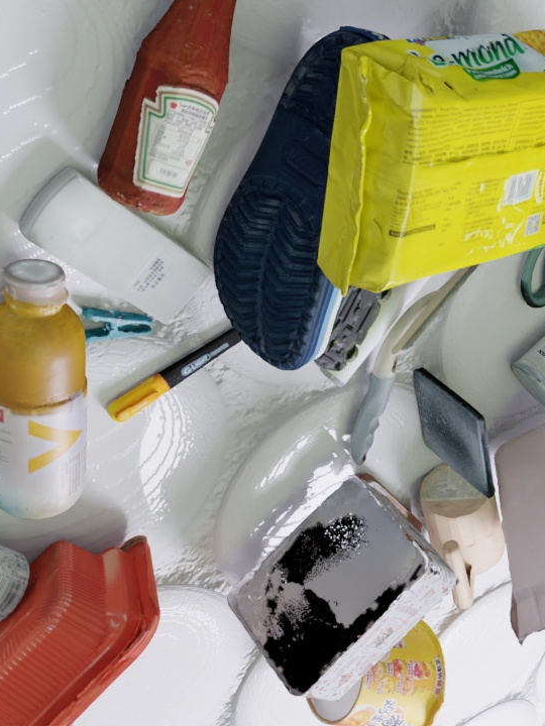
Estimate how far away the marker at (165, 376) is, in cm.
73.3
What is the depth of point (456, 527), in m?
0.95
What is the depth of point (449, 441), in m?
0.90
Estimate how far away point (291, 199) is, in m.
0.63
